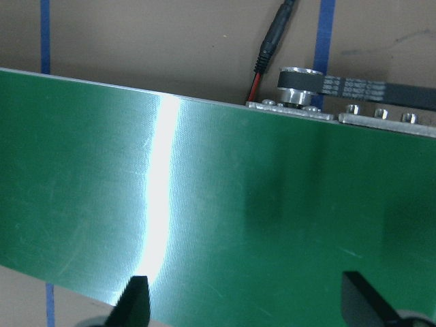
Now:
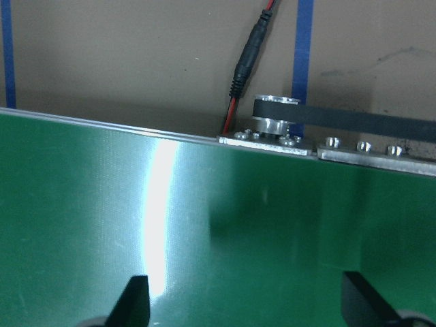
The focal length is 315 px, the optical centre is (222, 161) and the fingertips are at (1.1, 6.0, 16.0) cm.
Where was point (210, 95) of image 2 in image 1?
[235, 71]
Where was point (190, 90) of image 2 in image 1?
[217, 66]
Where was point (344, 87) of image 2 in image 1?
[362, 65]
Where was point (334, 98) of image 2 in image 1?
[353, 75]
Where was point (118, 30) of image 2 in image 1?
[151, 7]
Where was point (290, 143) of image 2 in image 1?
[313, 109]
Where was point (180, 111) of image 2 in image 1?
[206, 85]
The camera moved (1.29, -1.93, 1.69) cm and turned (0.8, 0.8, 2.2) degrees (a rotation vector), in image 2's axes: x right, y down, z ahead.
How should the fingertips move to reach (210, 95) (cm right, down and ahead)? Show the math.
Same point in image 1: (235, 71)
Lens distortion: small
Corrected for the turn = (235, 71) rotated by (-0.8, -0.8, -2.2) degrees = (227, 75)
Disparity in y = 75 - 95 = -20 px
Pixels from centre = 75 - 161 = -86 px
Depth = (focal length · move down - pixels from centre · move ahead) / disparity = (315 · (-1.93) - (-86) · 1.69) / (-20) = (-607.95 - (-145.34)) / (-20) = -462.61 / (-20) = 23.1 cm
Right of the camera = (x - centre x) · depth / focal length = (210 - 222) · 23.1 / 315 = -0.9 cm
Down from the camera = (y - centre y) · depth / focal length = (95 - 161) · 23.1 / 315 = -4.8 cm
Offset = (right, down, depth) - fingertips = (-0.9, -4.8, 23.1) - (1.1, 6.0, 16.0) = (-2.0, -10.8, 7.1) cm
Between the fingers? no
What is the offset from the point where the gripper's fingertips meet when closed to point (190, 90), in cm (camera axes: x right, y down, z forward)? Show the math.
Same point in image 1: (217, 66)
Lens distortion: small
Corrected for the turn = (217, 66) rotated by (-0.8, -0.8, -2.2) degrees = (209, 71)
Disparity in x = 209 - 190 = 19 px
Pixels from centre = 209 - 222 = -13 px
Depth = (focal length · move right - pixels from centre · move ahead) / disparity = (315 · 1.29 - (-13) · 1.69) / 19 = (406.35 - (-21.97)) / 19 = 428.32 / 19 = 22.5 cm
Right of the camera = (x - centre x) · depth / focal length = (190 - 222) · 22.5 / 315 = -2.3 cm
Down from the camera = (y - centre y) · depth / focal length = (90 - 161) · 22.5 / 315 = -5.1 cm
Offset = (right, down, depth) - fingertips = (-2.3, -5.1, 22.5) - (1.1, 6.0, 16.0) = (-3.4, -11.1, 6.5) cm
Between the fingers? no
